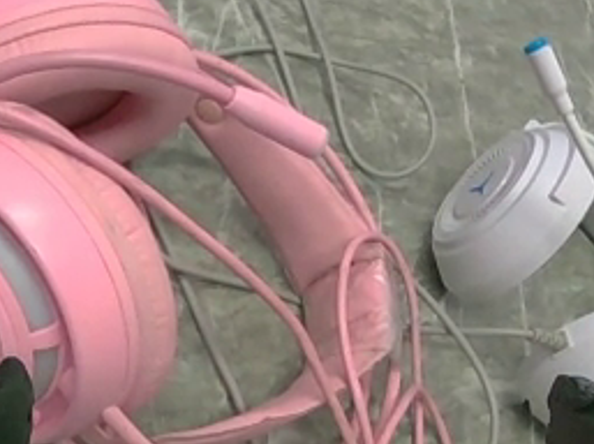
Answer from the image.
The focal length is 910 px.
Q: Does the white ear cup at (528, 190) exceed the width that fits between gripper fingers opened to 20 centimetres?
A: nope
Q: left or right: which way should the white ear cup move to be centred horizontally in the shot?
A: left
